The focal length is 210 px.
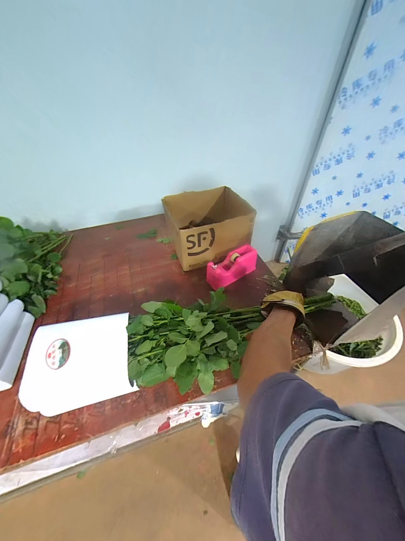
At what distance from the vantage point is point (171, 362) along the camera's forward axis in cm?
45.7

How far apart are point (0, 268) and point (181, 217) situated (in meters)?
0.640

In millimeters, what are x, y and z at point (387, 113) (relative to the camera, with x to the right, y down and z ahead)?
(906, -767, 1021)

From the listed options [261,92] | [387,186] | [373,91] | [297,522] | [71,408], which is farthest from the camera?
[387,186]

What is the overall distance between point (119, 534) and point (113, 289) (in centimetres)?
101.1

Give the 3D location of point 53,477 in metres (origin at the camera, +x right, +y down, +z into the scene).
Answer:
(-0.543, 0.753, 0.759)

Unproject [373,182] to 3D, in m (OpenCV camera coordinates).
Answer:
(1.019, -0.523, 1.242)

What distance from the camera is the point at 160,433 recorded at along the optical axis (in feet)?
2.743

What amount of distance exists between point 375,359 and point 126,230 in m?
1.259

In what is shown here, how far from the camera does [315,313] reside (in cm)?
57.0

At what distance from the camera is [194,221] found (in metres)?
0.982

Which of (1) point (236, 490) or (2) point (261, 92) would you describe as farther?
(2) point (261, 92)

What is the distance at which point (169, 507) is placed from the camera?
2.941 feet

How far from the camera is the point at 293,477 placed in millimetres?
124

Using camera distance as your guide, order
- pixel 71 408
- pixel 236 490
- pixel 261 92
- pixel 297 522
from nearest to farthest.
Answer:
pixel 297 522, pixel 236 490, pixel 71 408, pixel 261 92

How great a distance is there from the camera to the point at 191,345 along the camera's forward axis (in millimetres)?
485

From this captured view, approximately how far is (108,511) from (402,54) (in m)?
2.293

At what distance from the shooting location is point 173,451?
999mm

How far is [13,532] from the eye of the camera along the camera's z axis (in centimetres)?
84.0

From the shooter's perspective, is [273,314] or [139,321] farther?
[139,321]

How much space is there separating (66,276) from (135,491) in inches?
39.18

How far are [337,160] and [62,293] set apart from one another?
1.504 meters
